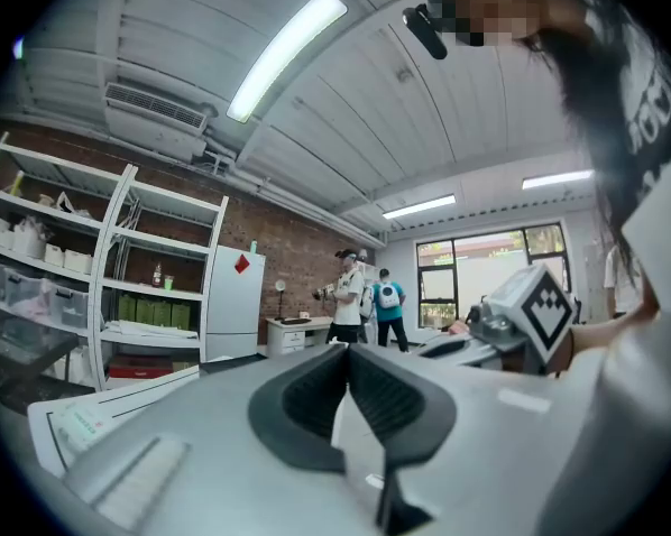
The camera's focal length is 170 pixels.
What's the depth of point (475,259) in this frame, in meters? It's about 3.236 m away.
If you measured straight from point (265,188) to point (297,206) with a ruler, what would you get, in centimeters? It comes to 59.3 cm.
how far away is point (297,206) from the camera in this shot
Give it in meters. It's about 2.580 m away.
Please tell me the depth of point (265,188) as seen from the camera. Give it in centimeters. Roughly 214.8 cm.
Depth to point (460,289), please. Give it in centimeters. 337.5 cm.
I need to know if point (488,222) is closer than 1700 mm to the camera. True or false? False.
